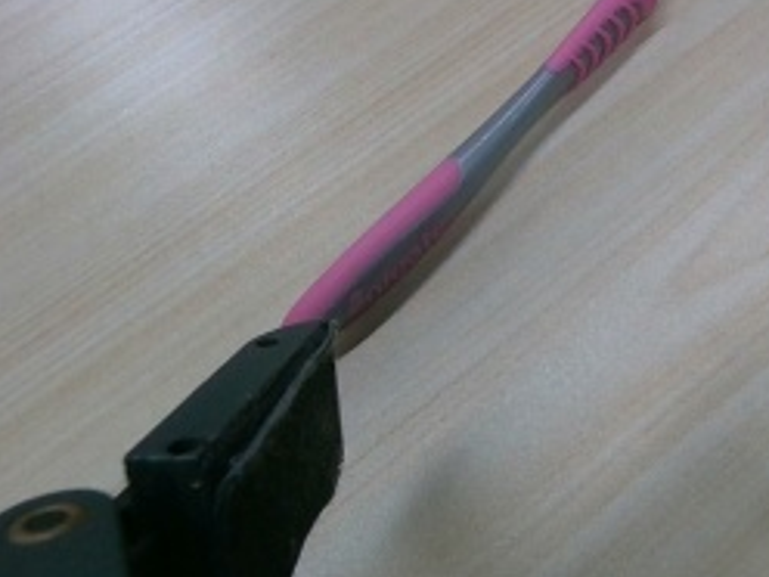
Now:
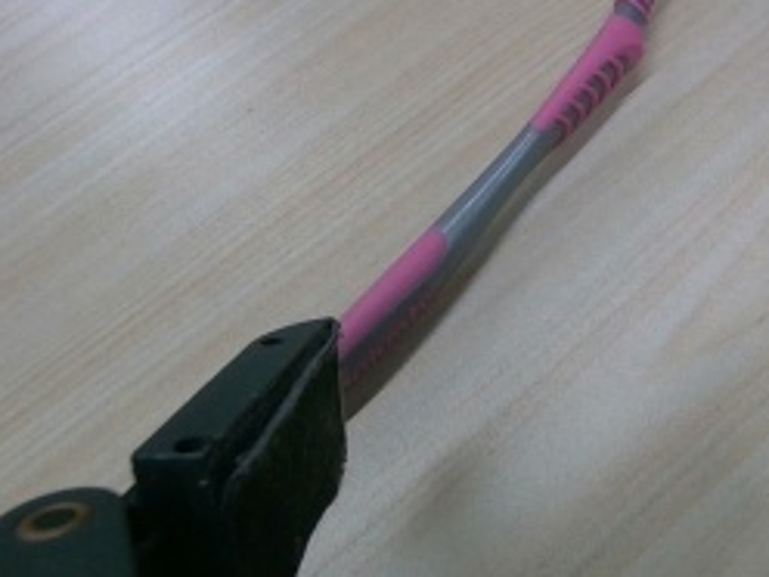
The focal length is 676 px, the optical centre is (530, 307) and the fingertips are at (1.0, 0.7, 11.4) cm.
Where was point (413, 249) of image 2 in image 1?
[428, 180]
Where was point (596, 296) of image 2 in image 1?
[606, 230]
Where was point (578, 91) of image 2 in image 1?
[592, 35]
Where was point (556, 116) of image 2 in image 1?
[570, 57]
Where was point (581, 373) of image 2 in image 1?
[589, 301]
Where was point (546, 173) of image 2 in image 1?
[559, 116]
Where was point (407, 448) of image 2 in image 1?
[416, 370]
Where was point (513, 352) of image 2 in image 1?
[523, 280]
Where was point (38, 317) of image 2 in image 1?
[63, 246]
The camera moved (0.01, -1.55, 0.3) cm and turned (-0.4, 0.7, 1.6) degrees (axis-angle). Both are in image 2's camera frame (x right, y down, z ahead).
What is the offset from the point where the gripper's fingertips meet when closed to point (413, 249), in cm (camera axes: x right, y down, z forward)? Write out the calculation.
Match in image 1: (428, 180)
Lens distortion: small
Without the rotation = (428, 180) rotated by (0.4, -0.7, -1.6) degrees = (416, 178)
Shift in y = 178 − 249 = -71 px
Pixels from centre = 178 − 307 = -129 px
Depth = (focal length × move down − pixels from centre × move ahead) ÷ shift = (676 × (-1.55) − (-129) × 0.3) ÷ (-71) = (-1047.8 − (-38.7)) ÷ (-71) = -1009.1 ÷ (-71) = 14.2 cm
Right of the camera = (x − centre x) × depth ÷ focal length = (413 − 530) × 14.2 ÷ 676 = -2.5 cm
Down from the camera = (y − centre y) × depth ÷ focal length = (249 − 307) × 14.2 ÷ 676 = -1.2 cm
From the fingertips = (right, down, depth) − fingertips = (-2.5, -1.2, 14.2) − (1.0, 0.7, 11.4) = (-3.5, -1.9, 2.8) cm
Would closing now pinch that exact spot? no
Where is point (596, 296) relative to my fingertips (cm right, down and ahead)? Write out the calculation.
Match in image 1: (606, 230)
Lens distortion: small
Without the rotation = (606, 230) rotated by (0.4, -0.7, -1.6) degrees = (595, 223)
Shift in y = 223 − 296 = -73 px
Pixels from centre = 223 − 307 = -84 px
Depth = (focal length × move down − pixels from centre × move ahead) ÷ shift = (676 × (-1.55) − (-84) × 0.3) ÷ (-73) = (-1047.8 − (-25.2)) ÷ (-73) = -1022.6 ÷ (-73) = 14.0 cm
Right of the camera = (x − centre x) × depth ÷ focal length = (596 − 530) × 14.0 ÷ 676 = 1.4 cm
Down from the camera = (y − centre y) × depth ÷ focal length = (296 − 307) × 14.0 ÷ 676 = -0.2 cm
From the fingertips = (right, down, depth) − fingertips = (1.4, -0.2, 14.0) − (1.0, 0.7, 11.4) = (0.4, -0.9, 2.6) cm
Would closing now pinch that exact spot? no
